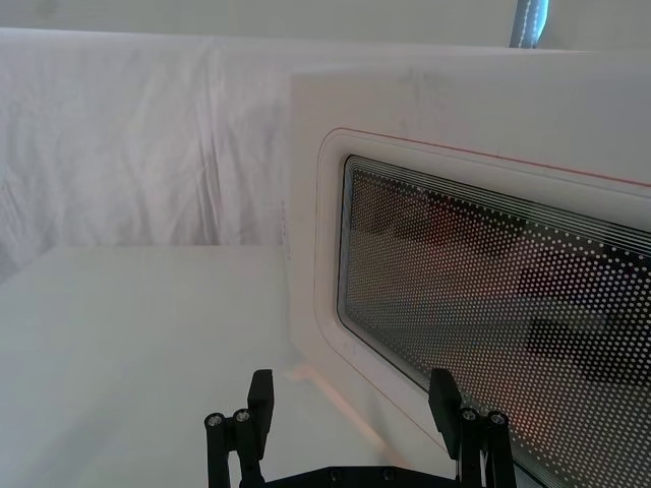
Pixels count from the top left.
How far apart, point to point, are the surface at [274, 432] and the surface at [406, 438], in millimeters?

98 millimeters

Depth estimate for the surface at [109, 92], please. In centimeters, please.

59.2 centimeters

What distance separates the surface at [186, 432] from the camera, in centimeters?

29.0 centimeters

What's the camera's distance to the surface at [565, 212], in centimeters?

15.4 centimeters

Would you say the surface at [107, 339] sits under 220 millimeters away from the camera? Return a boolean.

false

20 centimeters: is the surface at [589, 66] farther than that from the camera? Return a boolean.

false

